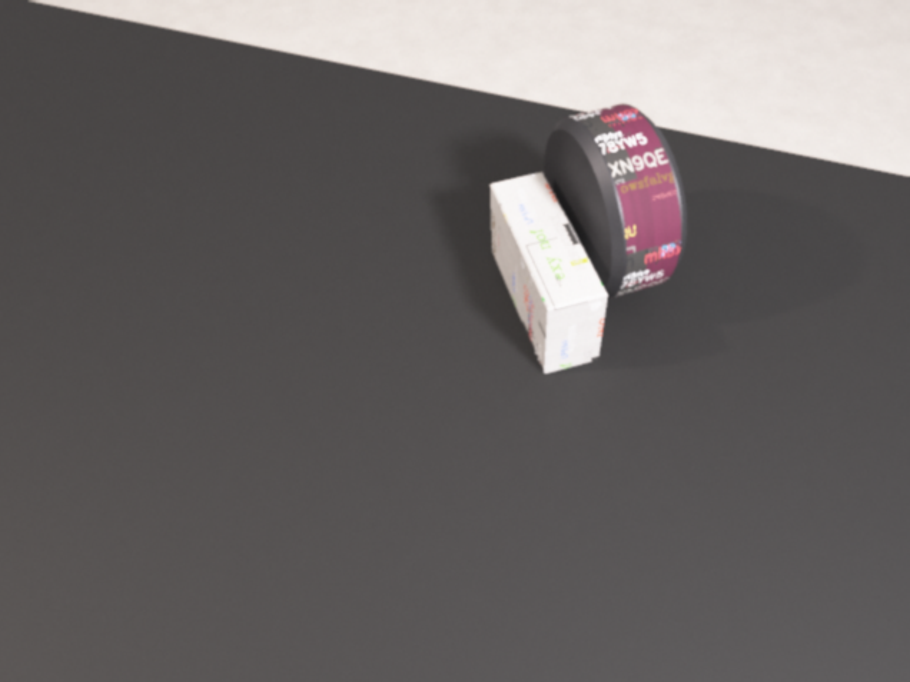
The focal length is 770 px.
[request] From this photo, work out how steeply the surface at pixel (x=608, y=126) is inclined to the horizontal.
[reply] approx. 5°
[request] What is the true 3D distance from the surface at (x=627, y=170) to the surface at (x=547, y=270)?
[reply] approx. 0.052 meters
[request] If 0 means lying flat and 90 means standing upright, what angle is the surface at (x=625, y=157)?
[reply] approx. 21°
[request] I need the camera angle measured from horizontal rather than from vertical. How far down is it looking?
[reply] approx. 53°
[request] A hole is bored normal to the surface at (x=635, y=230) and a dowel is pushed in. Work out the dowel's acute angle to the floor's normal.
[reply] approx. 62°
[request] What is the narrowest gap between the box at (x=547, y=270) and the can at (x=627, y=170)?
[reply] approx. 0.005 meters
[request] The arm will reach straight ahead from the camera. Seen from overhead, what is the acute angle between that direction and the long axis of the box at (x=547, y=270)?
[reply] approx. 11°
